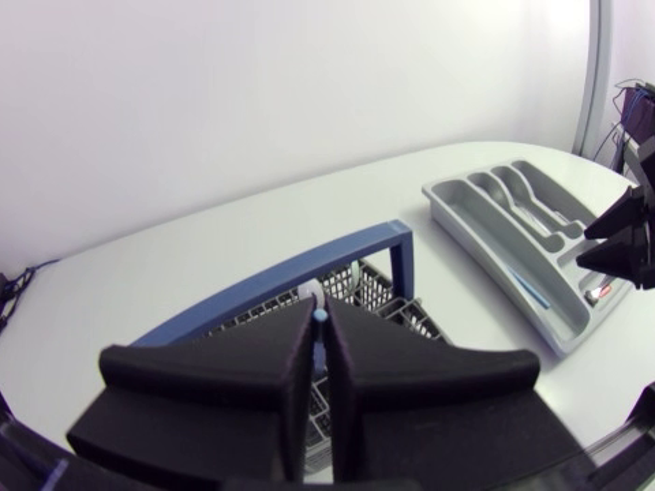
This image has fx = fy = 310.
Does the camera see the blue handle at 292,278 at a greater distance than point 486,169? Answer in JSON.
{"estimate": false}
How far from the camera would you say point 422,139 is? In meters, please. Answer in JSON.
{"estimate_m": 0.730}
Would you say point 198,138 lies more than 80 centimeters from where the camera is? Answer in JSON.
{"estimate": false}
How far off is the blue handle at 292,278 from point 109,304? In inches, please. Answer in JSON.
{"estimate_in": 18.5}
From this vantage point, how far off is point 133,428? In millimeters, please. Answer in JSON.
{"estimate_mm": 33}
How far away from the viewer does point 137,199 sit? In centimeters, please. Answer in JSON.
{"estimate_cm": 57.1}
